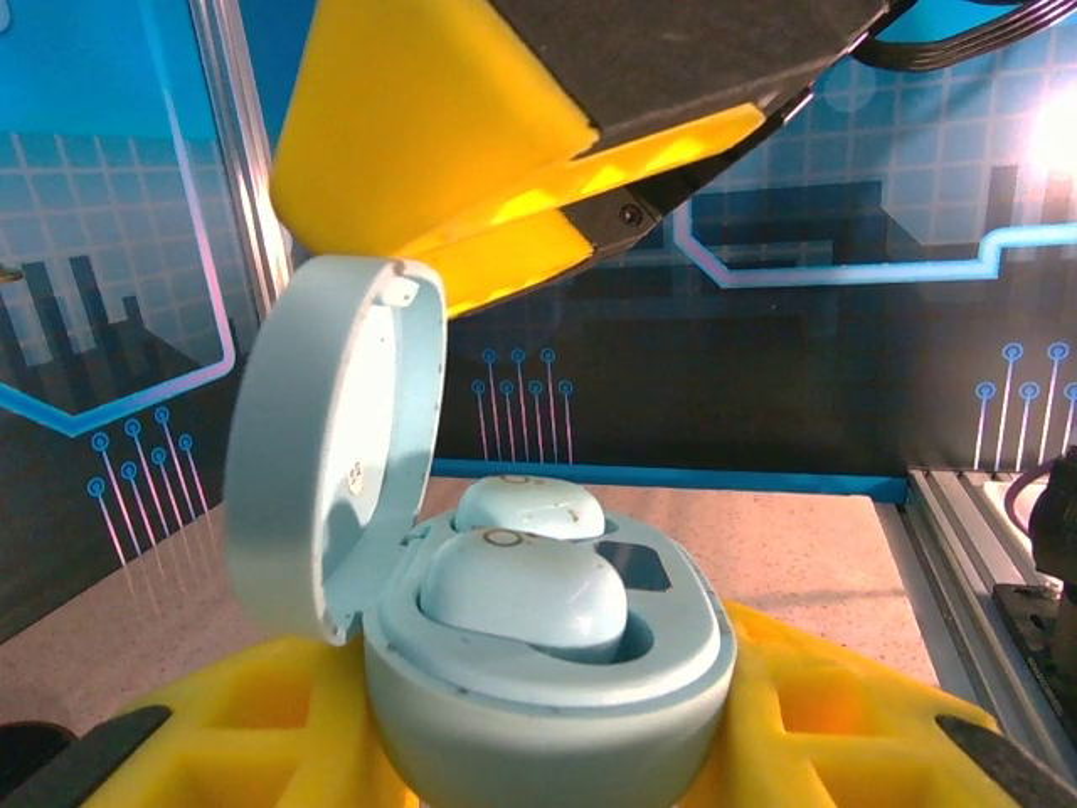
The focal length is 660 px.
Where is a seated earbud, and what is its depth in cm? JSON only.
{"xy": [544, 593], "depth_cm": 6.6}
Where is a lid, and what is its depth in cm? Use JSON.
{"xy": [293, 568], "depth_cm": 6.1}
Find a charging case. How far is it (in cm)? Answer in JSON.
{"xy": [495, 722], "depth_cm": 5.8}
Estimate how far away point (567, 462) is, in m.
0.799
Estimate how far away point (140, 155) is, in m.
0.657
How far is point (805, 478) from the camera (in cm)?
71.2
